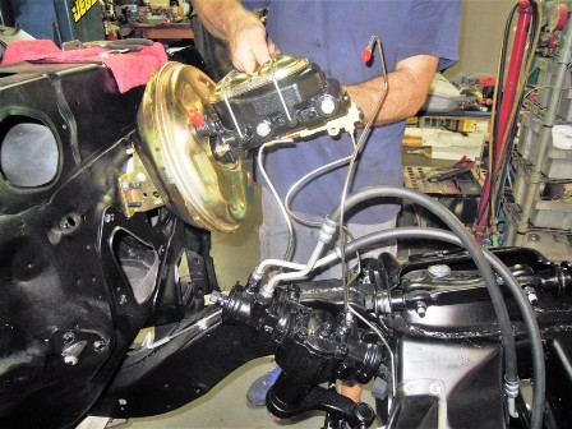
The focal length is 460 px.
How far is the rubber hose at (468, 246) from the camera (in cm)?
75.8
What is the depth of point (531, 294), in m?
0.761
